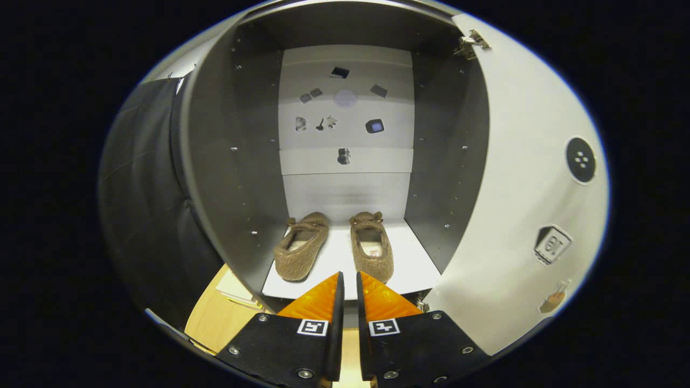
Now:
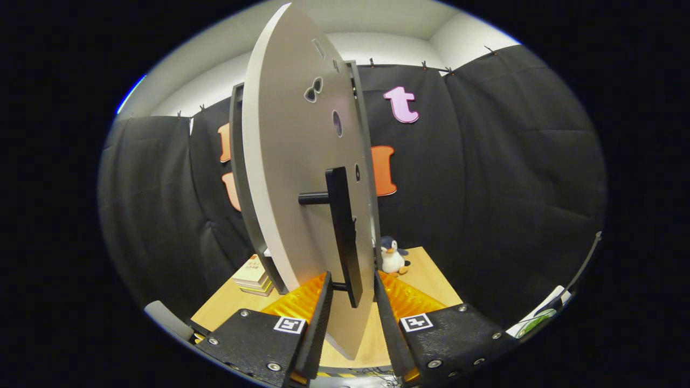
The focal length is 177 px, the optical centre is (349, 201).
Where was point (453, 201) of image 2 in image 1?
hidden
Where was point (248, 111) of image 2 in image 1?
moved
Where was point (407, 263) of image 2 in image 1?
hidden
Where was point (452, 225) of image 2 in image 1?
hidden
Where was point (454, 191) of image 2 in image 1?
hidden
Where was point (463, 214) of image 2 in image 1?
hidden
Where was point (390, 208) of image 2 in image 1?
hidden
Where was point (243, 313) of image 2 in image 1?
on the gripper
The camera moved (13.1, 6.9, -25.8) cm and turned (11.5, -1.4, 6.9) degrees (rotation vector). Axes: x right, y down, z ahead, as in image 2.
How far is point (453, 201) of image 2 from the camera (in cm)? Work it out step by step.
Match in image 1: hidden, so can't triangulate
Depth ≈ 87.0 cm
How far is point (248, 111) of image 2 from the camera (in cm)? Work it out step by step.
Match in image 1: it moved, so can't triangulate
Depth ≈ 8.6 cm
